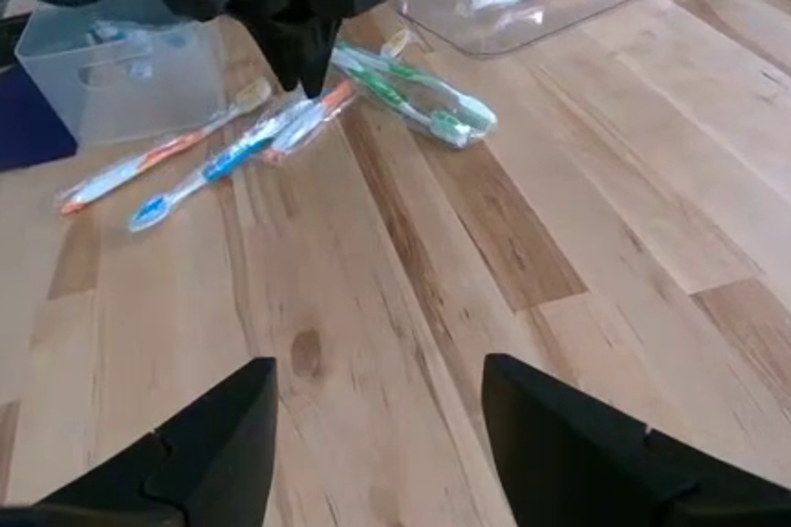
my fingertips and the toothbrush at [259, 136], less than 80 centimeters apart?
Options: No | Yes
Yes
